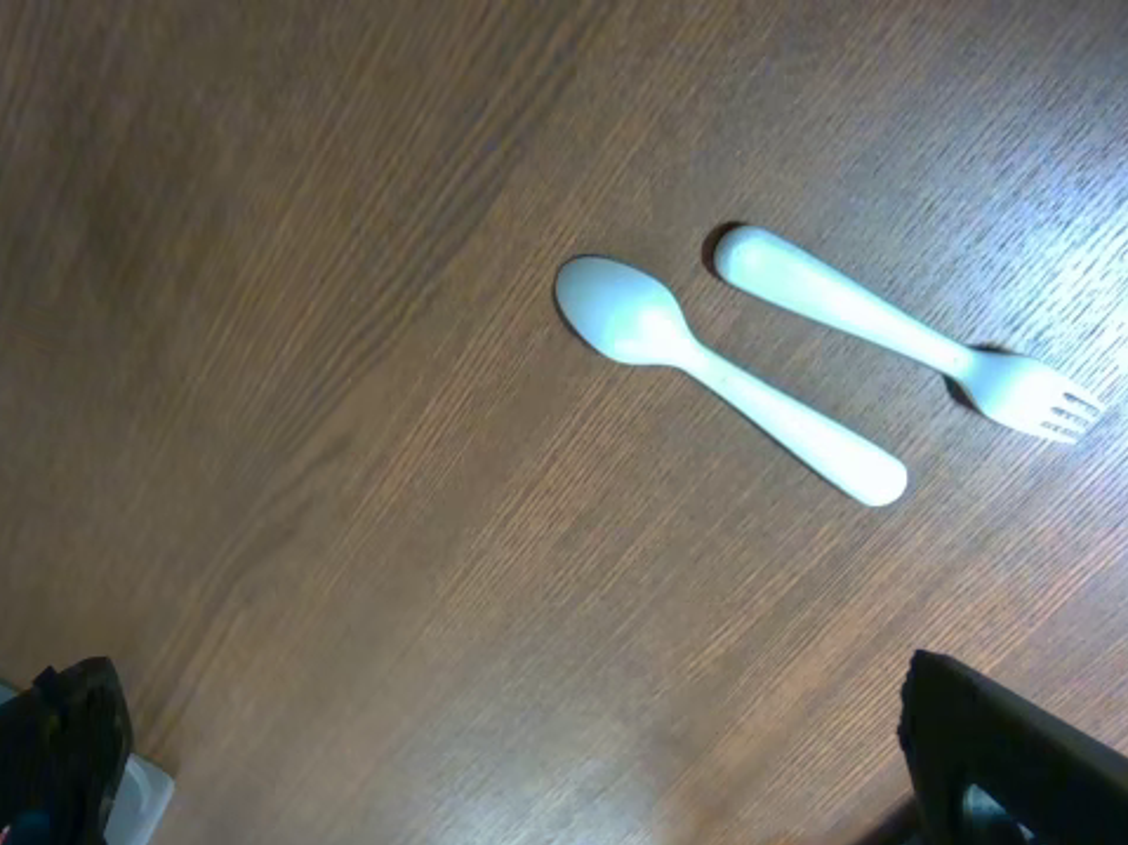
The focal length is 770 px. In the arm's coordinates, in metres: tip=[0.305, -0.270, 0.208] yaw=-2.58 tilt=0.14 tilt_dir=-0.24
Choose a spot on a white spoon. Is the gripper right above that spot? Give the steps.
White spoon: at (620, 307)
Spot straight below the gripper: (552, 333)
Gap right in the image ≈ 0.025 m
Gap up in the image ≈ 0.013 m
Image right, in the arm's axes = (cos(yaw), sin(yaw)) = (cos(-2.58), sin(-2.58)) = (-0.846, -0.533)
Image up, in the arm's axes = (-sin(yaw), cos(yaw)) = (0.533, -0.846)
Move = gap right · image right + gap up · image up = 0.025 · (-0.846, -0.533) + 0.013 · (0.533, -0.846) = (-0.014, -0.024) m
New position = tip + move = (0.305, -0.270) + (-0.014, -0.024) = (0.291, -0.294) m
Distance to move = √((-0.014)² + (-0.024)²) = 0.028 m
Lined up (within 0.02 m)? 0.028 ≥ 0.02, so no
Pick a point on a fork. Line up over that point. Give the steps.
Fork: at (1023, 391)
Spot straight below the gripper: (552, 333)
Gap right in the image ≈ 0.172 m
Gap up in the image ≈ -0.015 m
Image right, in the arm's axes = (cos(yaw), sin(yaw)) = (cos(-2.58), sin(-2.58)) = (-0.846, -0.533)
Image up, in the arm's axes = (-sin(yaw), cos(yaw)) = (0.533, -0.846)
Move = gap right · image right + gap up · image up = 0.172 · (-0.846, -0.533) + (-0.015) · (0.533, -0.846) = (-0.154, -0.079) m
New position = tip + move = (0.305, -0.270) + (-0.154, -0.079) = (0.151, -0.349) m
Distance to move = √((-0.154)² + (-0.079)²) = 0.173 m
Lined up before moving (within 0.02 m)? 0.173 ≥ 0.02, so no
